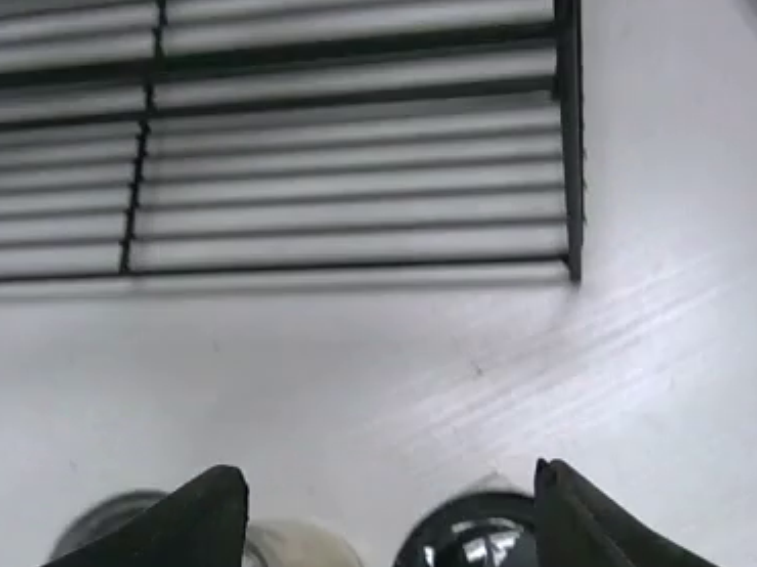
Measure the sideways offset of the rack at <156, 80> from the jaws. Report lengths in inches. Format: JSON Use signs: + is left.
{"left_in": 5.0}
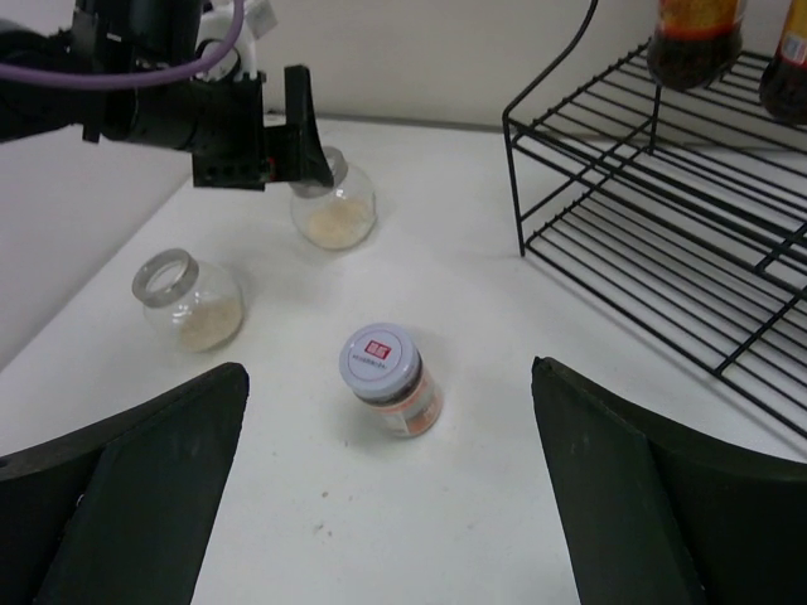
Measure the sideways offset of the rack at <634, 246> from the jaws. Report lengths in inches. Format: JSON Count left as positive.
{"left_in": -9.2}
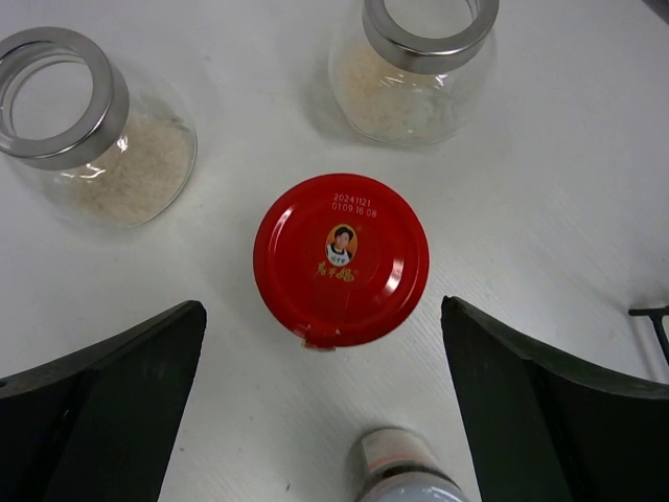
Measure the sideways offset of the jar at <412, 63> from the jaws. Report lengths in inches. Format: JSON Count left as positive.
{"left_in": -1.8}
